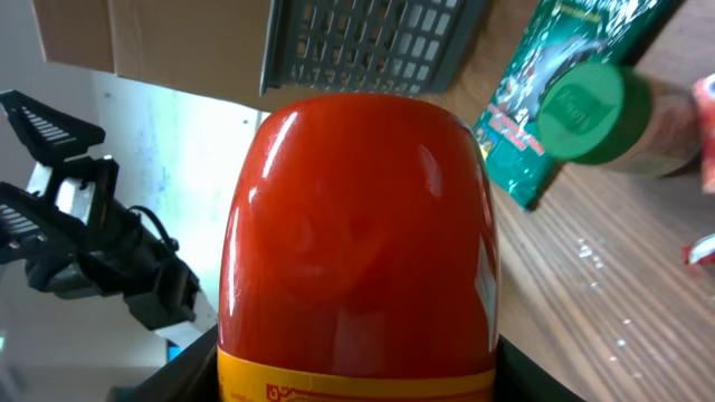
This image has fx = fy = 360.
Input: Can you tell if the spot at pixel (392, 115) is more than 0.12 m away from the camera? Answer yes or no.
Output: No.
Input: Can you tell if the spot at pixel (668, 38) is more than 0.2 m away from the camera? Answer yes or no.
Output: Yes.
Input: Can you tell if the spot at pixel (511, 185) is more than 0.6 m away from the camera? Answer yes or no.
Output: No.
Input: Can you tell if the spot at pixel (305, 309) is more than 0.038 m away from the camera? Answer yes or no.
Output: Yes.
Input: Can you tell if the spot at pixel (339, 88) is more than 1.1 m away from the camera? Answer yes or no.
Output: No.
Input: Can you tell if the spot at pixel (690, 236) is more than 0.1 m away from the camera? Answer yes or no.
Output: Yes.
